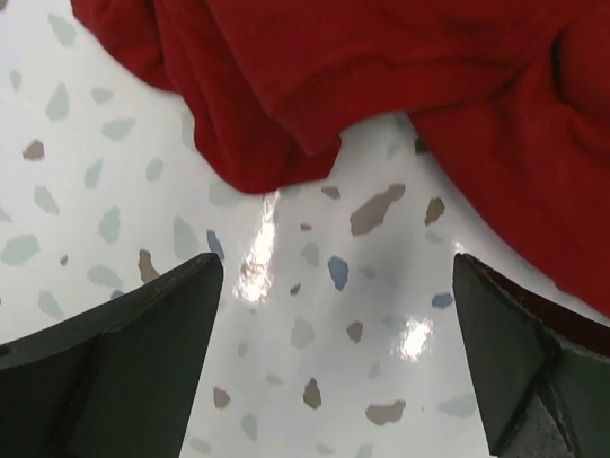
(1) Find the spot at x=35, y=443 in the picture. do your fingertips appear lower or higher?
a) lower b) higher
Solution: b) higher
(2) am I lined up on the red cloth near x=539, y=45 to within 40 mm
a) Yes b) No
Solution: b) No
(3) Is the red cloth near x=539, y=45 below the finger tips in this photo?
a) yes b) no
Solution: b) no
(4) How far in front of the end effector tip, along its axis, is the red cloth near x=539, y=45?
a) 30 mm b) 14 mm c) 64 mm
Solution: c) 64 mm
